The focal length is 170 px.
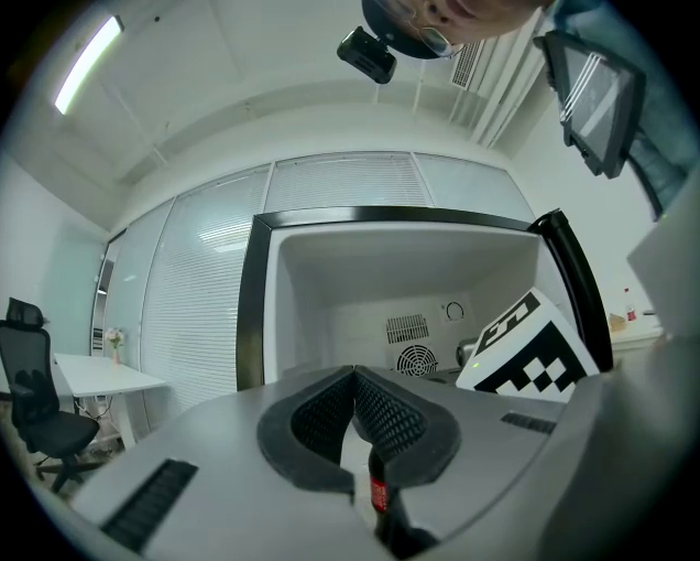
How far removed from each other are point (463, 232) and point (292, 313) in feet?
0.61

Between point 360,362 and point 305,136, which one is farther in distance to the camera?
point 305,136

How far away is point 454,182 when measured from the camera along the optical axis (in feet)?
3.33

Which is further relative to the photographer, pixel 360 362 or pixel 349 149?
pixel 349 149

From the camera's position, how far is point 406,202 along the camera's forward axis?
0.95 m

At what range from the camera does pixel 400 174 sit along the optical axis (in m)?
1.03

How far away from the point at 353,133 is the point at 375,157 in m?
0.39

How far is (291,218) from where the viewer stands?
135 millimetres

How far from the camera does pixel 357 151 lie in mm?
1099

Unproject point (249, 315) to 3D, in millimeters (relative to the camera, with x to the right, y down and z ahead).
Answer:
(-71, 25, 105)

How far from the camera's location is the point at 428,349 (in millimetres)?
299

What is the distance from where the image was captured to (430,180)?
3.325 feet

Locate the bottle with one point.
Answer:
(379, 496)

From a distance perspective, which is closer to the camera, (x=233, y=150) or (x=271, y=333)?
(x=271, y=333)

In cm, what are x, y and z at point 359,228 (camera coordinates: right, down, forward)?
(0.8, -4.4, 13.8)

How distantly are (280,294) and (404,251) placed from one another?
0.428ft

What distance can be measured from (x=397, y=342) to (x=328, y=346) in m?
0.13

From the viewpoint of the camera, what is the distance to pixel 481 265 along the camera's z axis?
22.3cm
